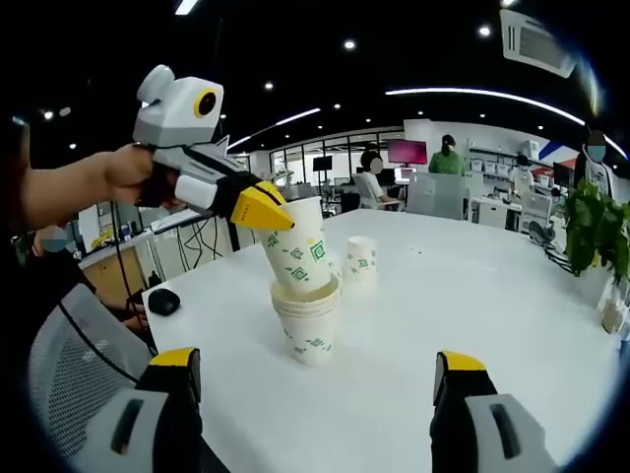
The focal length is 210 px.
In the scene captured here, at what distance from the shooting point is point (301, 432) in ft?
0.467

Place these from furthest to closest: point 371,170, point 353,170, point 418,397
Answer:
point 353,170 → point 371,170 → point 418,397

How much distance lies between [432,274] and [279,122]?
5097mm

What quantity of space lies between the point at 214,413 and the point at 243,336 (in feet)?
0.447

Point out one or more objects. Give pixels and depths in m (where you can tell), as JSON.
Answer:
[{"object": "white table", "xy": [472, 296], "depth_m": 0.309}, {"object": "mesh chair", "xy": [58, 364]}]

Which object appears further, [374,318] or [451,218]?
[451,218]

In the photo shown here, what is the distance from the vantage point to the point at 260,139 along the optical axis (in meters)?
5.115

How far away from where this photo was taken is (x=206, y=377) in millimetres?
203

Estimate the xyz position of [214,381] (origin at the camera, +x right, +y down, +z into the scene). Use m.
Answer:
(-0.125, 0.158, 0.198)

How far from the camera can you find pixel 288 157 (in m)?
5.287

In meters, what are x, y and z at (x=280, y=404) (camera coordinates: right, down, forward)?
(-0.038, 0.158, 0.174)

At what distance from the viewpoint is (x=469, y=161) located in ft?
10.814

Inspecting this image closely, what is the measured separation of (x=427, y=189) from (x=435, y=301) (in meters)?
1.346

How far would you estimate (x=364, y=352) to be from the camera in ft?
0.784

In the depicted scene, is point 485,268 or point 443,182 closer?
point 485,268

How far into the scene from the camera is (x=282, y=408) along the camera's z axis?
170 millimetres

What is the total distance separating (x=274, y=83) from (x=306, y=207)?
12.559 ft

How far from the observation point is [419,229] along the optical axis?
75.9 cm
